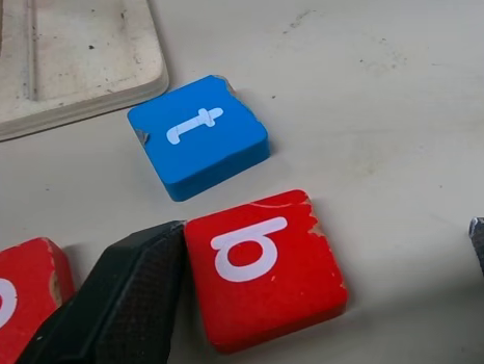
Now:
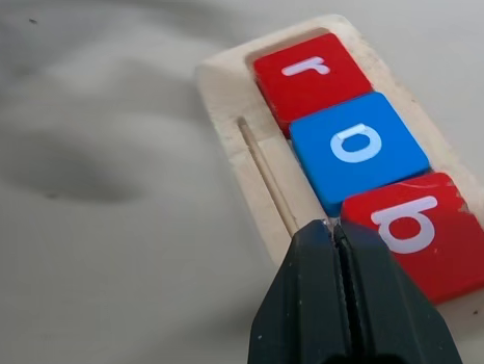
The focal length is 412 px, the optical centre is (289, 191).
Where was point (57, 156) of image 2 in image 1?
out of view
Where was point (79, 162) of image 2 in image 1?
out of view
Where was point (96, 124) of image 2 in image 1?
out of view
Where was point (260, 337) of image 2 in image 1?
on the gripper
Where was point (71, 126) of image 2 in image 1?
out of view
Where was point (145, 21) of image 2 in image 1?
out of view
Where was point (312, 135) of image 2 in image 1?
out of view
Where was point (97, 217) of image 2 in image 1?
out of view
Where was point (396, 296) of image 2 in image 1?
on the gripper
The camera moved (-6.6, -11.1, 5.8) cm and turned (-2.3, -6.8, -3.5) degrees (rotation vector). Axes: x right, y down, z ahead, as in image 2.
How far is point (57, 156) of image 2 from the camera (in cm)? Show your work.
Match in image 1: out of view, so can't triangulate
Estimated depth ≈ 14.2 cm
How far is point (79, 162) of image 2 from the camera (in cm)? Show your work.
Match in image 1: out of view, so can't triangulate
Estimated depth ≈ 14.0 cm
